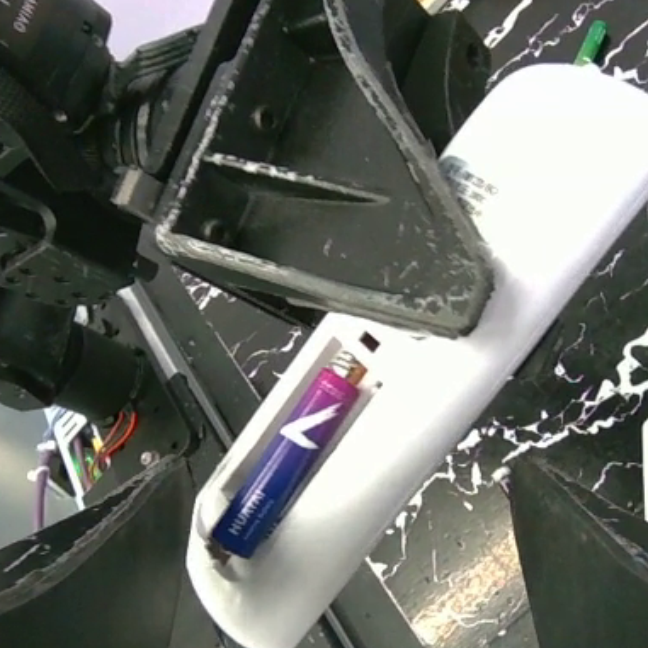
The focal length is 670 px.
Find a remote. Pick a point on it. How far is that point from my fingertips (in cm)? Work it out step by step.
Where the fingertips would meet: at (354, 475), depth ≈ 14.9 cm
Remote: at (509, 279), depth ≈ 12.6 cm
Ahead = object depth - fingertip depth = 12.6 - 14.9 = -2.3 cm
Right of the fingertips ≈ 3.0 cm
Down from the fingertips ≈ -4.0 cm
Straight-line distance = √(ahead² + right² + down²) = √((-2.3)² + 3.0² + (-4.0)²) = 5.5 cm
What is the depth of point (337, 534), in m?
0.14
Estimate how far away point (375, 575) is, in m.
0.37
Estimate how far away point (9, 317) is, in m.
0.40
